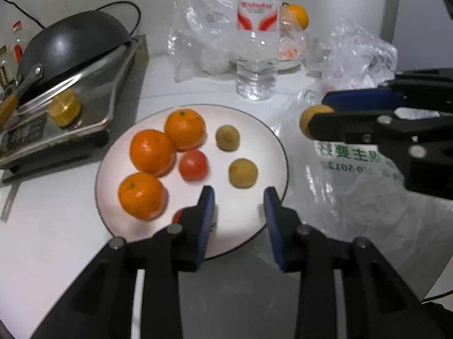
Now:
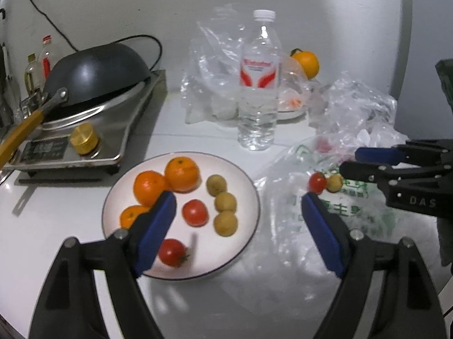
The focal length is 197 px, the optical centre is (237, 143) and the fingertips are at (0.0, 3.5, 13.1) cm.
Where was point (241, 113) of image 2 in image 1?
[240, 61]
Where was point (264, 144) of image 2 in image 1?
[266, 93]
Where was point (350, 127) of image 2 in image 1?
[354, 72]
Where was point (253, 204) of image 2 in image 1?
[275, 149]
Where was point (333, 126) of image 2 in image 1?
[337, 72]
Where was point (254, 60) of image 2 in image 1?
[253, 2]
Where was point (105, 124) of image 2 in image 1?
[87, 90]
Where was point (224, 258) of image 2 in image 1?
[256, 216]
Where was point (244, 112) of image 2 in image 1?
[244, 60]
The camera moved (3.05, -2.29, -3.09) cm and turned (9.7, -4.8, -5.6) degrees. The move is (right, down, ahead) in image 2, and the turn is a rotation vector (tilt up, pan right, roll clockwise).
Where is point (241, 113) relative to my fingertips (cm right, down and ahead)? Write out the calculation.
In image 1: (240, 61)
Lens distortion: small
Corrected for the turn = (240, 61) rotated by (-9.7, 4.8, 5.6) degrees = (262, 99)
Disparity in x = 262 - 241 = 21 px
Pixels from centre = 262 - 237 = 25 px
Depth = (focal length · move right - pixels from centre · move ahead) / disparity = (197 · 3.05 - 25 · (-3.09)) / 21 = (600.85 - (-77.25)) / 21 = 678.1 / 21 = 32.3 cm
Right of the camera = (x - centre x) · depth / focal length = (241 - 237) · 32.3 / 197 = 0.7 cm
Down from the camera = (y - centre y) · depth / focal length = (113 - 143) · 32.3 / 197 = -4.9 cm
From the fingertips = (right, down, depth) - fingertips = (0.7, -4.9, 32.3) - (0.0, 3.5, 13.1) = (0.7, -8.4, 19.2) cm
If I closed now, would that point be between the fingertips? no
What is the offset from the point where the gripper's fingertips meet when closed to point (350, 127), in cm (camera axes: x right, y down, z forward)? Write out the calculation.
In image 1: (354, 72)
Lens distortion: too large to triangulate
Estimated depth ≈ 28.6 cm
Right of the camera ≈ 18.6 cm
Down from the camera ≈ -2.7 cm
From the fingertips = (right, down, depth) - fingertips = (18.6, -2.7, 28.6) - (0.0, 3.5, 13.1) = (18.6, -6.2, 15.5) cm
If I closed now, would that point be between the fingertips? no
